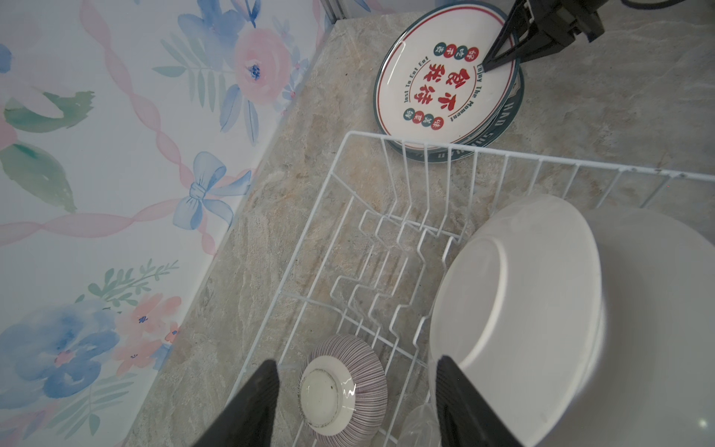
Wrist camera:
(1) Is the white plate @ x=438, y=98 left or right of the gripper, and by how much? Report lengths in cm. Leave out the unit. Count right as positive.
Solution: +14.1
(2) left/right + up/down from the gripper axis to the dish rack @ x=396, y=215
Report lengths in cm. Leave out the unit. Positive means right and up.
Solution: (+7.1, -6.4)
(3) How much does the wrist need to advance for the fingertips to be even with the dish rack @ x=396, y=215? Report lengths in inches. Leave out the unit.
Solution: 11.2
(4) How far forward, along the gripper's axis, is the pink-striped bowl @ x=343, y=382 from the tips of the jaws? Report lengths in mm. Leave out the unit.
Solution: 107
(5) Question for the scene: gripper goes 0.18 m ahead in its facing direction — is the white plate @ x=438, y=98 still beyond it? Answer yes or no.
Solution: Yes
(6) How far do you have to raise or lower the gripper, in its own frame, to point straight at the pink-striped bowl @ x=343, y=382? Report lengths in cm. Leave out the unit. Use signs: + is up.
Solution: -16.4
